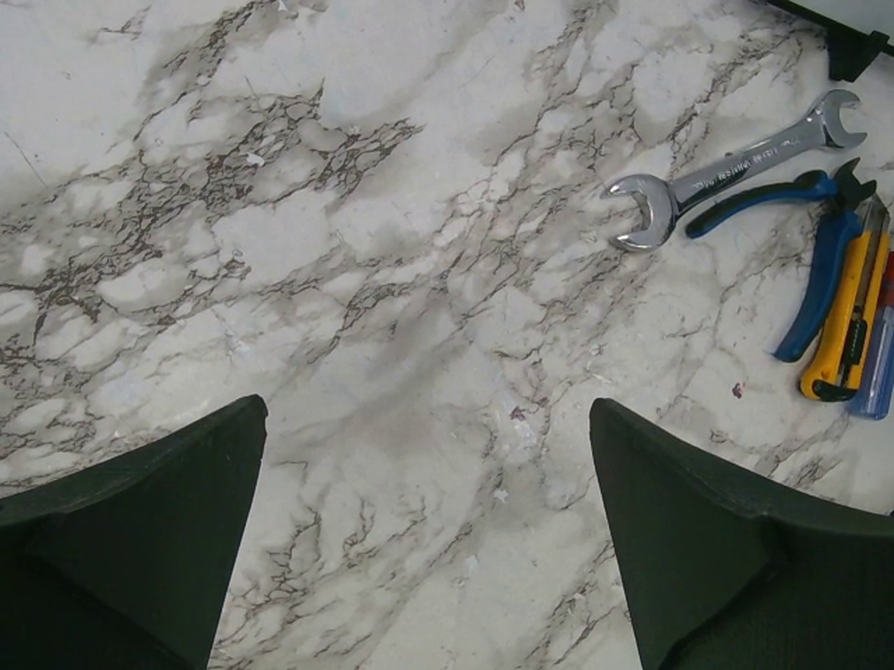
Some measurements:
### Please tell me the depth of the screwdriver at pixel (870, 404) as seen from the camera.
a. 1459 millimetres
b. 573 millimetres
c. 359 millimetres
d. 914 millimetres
c. 359 millimetres

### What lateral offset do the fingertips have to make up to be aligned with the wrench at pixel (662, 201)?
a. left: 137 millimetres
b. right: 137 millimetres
b. right: 137 millimetres

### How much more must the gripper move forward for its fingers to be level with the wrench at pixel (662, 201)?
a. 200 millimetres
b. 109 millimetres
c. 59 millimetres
a. 200 millimetres

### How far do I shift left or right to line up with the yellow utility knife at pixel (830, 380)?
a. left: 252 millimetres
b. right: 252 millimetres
b. right: 252 millimetres

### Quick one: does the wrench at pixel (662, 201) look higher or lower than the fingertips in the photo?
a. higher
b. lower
a. higher

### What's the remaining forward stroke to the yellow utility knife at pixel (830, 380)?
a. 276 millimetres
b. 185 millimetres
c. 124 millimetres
c. 124 millimetres

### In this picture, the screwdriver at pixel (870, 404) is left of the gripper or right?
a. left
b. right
b. right

